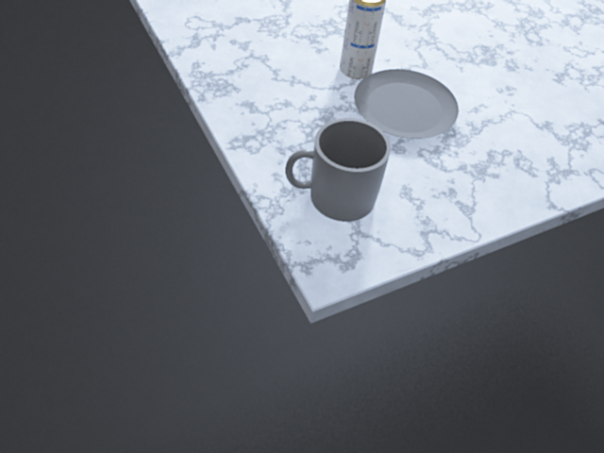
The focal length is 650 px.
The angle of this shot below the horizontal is 51 degrees.
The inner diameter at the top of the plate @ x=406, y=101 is 0.154 m.
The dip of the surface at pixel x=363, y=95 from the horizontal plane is 20 degrees.
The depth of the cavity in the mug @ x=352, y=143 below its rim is 0.092 m.
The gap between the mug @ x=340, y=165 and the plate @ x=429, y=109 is 0.086 m.
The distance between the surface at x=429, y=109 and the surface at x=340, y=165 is 0.201 m.
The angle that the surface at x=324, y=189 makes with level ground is 88 degrees.
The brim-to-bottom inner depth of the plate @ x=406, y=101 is 0.010 m.
